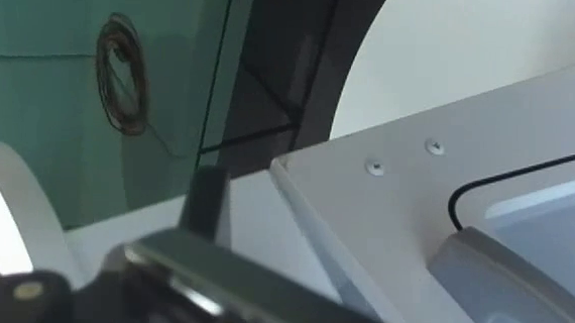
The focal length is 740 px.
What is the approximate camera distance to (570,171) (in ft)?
1.05

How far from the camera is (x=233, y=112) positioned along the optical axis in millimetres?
2089

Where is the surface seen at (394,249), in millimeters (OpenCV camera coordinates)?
(38, 31, 265)

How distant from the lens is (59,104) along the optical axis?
233.6cm

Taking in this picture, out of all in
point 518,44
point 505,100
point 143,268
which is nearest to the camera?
point 143,268

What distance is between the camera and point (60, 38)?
2154 millimetres

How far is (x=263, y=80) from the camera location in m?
2.06

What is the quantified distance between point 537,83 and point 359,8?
1.58 m

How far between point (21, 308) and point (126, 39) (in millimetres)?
2007

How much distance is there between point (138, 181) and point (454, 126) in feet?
6.41

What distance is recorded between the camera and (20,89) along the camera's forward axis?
2.23 m

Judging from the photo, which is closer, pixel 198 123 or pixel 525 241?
pixel 525 241

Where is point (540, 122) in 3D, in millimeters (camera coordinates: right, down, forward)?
(115, -18, 338)

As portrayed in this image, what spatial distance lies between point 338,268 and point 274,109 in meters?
1.89

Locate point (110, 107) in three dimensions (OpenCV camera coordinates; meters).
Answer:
(-0.536, -0.165, 2.234)

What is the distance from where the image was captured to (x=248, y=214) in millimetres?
258

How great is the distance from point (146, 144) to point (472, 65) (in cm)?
155.8

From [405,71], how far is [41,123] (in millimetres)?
1886

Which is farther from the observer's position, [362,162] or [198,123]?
[198,123]

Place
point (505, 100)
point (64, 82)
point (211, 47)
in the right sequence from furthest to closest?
point (64, 82)
point (211, 47)
point (505, 100)

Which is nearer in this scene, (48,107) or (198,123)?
(198,123)

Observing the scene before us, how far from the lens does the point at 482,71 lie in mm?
630

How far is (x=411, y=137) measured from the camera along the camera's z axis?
0.31 m
